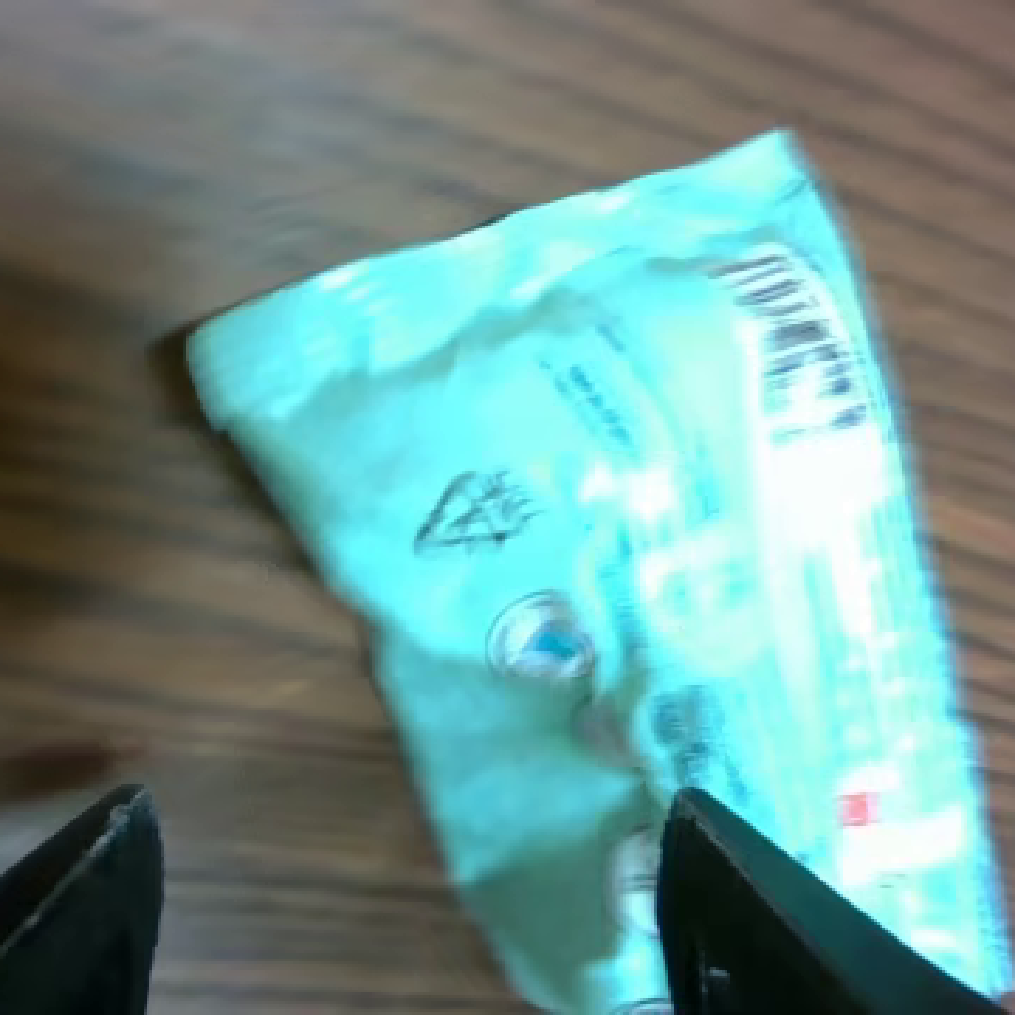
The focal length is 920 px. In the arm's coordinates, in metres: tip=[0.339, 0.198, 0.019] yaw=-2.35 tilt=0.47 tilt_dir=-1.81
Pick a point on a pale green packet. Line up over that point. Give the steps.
Pale green packet: pixel (556, 410)
Going straight down, the gripper lands at: (329, 741)
Gap right in the picture ≈ 0.026 m
Gap up in the picture ≈ 0.042 m
Picture right, in the arm's axes = (cos(yaw), sin(yaw)) = (cos(-2.35), sin(-2.35)) = (-0.703, -0.711)
Picture up, in the arm's axes = (-sin(yaw), cos(yaw)) = (0.711, -0.703)
Move = gap right × picture right + gap up × picture up = 0.026 × (-0.703, -0.711) + 0.042 × (0.711, -0.703) = (0.012, -0.048) m
New position = tip + move = (0.339, 0.198) + (0.012, -0.048) = (0.351, 0.150) m
Distance to move = √(0.012² + (-0.048)²) = 0.049 m
Lined up before moving (within 0.02 m)? 0.049 ≥ 0.02, so no
